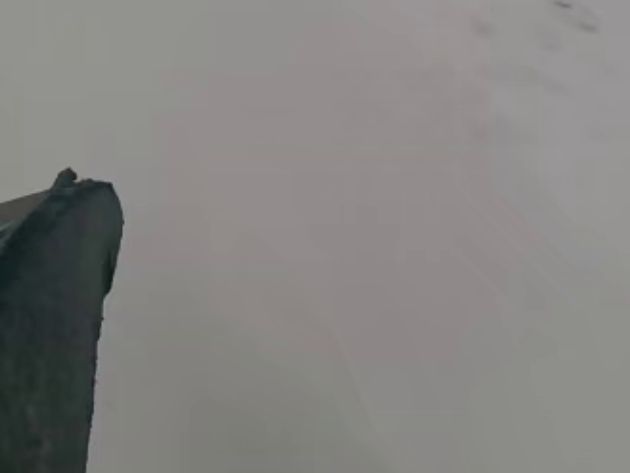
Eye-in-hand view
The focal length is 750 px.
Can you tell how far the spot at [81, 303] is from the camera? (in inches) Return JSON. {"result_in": 3.4}
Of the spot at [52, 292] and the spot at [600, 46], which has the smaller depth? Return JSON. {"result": "spot at [52, 292]"}
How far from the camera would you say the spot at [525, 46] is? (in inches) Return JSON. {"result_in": 9.6}
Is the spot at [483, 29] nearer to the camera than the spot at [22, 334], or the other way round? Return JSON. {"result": "spot at [22, 334]"}
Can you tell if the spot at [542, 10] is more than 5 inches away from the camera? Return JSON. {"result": true}
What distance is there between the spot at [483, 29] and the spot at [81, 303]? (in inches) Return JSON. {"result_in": 7.5}
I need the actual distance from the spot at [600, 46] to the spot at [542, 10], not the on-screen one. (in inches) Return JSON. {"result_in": 1.0}
